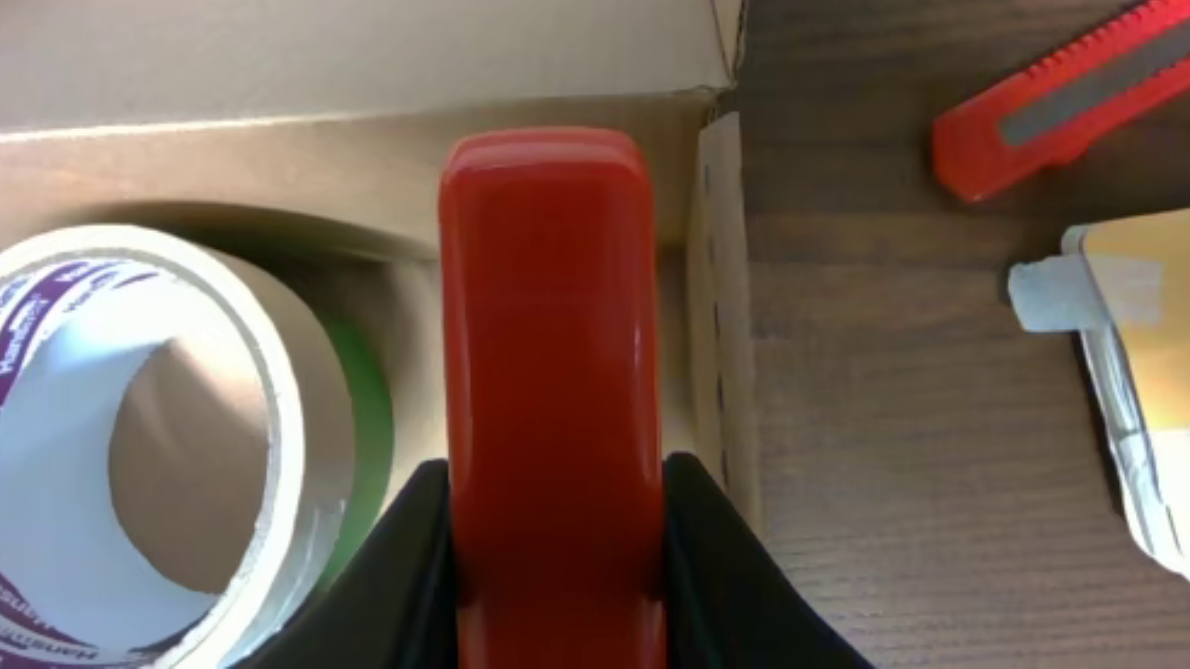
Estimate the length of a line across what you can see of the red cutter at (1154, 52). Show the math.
Physical size ≈ 2.5 cm
Edge pixels: (1133, 10), (1175, 92)
Size in pixels = sqrt((1175 - 1133)^2 + (92 - 10)^2) = 92 px
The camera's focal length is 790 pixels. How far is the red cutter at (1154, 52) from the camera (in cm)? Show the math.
Depth = focal length * physical size / size in pixels = 790 * 2.5 / 92 = 21.5 cm
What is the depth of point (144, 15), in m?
0.18
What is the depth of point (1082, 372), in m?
0.20
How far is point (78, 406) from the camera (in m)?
0.20
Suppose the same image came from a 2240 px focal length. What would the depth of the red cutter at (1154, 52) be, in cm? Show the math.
Depth = focal length * physical size / size in pixels = 2240 * 2.5 / 92 = 60.9 cm
